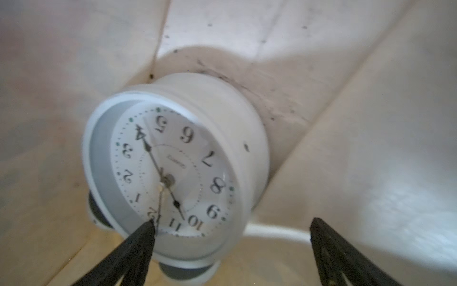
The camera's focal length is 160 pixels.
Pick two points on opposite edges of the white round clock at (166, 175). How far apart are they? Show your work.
True size ≈ 12.1 cm
Endpoints: (122, 234), (233, 87)
Size in the image = √((233 − 122)² + (234 − 87)²) = 184 px
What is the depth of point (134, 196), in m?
0.116
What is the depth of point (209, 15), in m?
0.094
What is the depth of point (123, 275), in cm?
7.4
